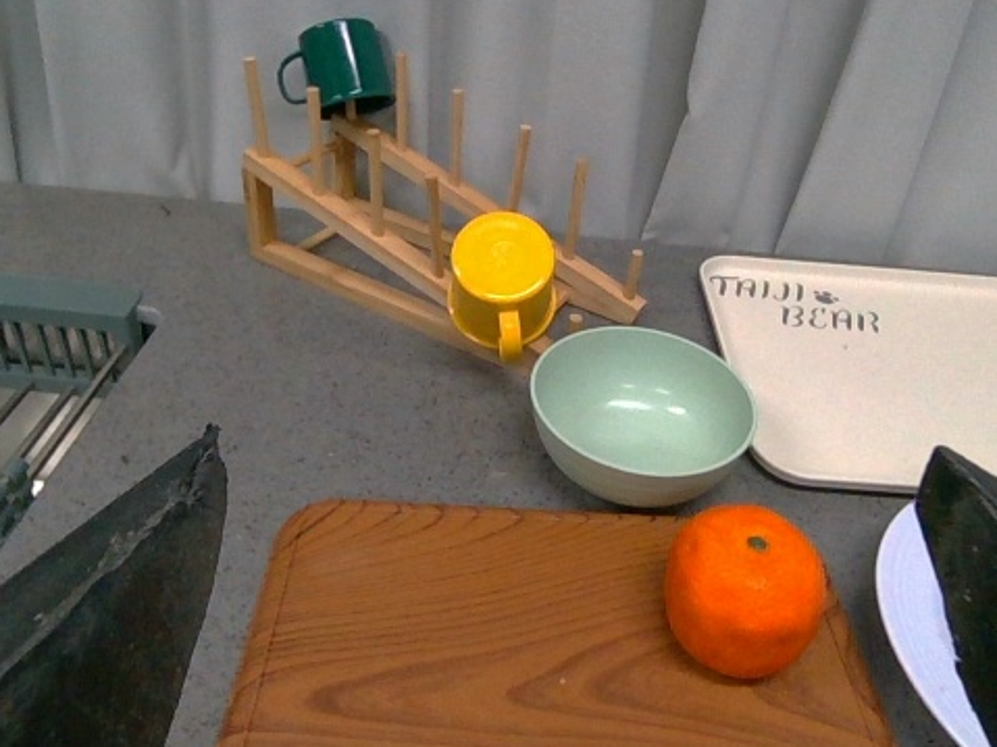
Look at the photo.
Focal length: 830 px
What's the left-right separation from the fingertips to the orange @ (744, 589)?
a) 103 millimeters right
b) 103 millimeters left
a
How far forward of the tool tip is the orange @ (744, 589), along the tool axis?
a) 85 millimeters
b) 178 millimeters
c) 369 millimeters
b
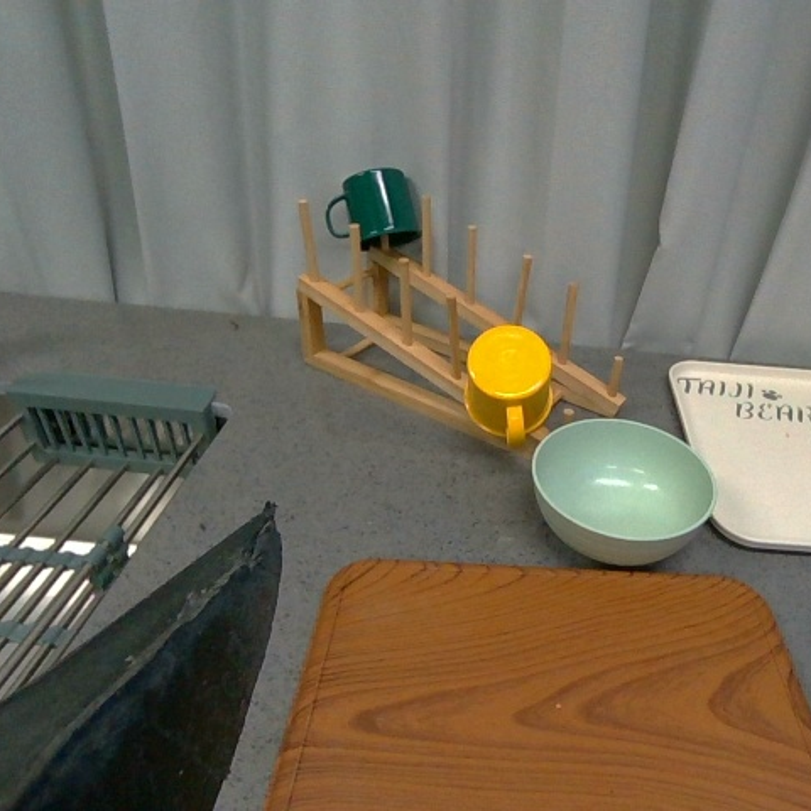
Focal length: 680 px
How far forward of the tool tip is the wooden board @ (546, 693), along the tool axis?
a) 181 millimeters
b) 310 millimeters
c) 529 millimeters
a
